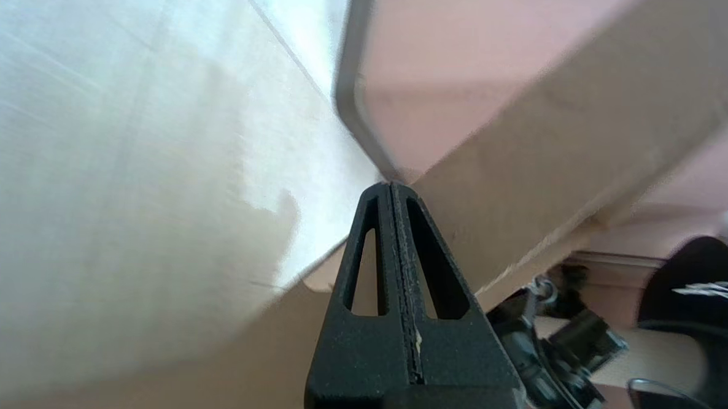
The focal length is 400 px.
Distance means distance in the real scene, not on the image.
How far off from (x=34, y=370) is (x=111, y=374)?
6.3 centimetres

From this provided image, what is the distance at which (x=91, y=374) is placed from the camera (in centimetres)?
30.0

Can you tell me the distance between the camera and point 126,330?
33.3 cm

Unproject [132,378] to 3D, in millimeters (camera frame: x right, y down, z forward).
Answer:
(-201, 151, 335)

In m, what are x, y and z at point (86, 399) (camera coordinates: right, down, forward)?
(-0.213, 0.150, 0.296)

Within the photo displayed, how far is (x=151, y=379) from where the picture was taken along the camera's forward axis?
0.355 meters

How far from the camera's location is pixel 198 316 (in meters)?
0.420

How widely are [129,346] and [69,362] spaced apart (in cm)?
5.4

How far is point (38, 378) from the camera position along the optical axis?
0.264m

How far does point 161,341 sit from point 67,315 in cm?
9.9

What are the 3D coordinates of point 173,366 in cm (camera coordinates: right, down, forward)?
(-18.7, 15.9, 38.2)

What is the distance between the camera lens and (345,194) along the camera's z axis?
2.675 feet

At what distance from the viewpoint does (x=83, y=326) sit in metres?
0.297

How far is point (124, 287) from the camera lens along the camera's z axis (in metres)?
0.332

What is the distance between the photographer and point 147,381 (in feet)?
1.150

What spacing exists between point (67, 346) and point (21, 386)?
34mm

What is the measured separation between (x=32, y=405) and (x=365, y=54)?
664mm
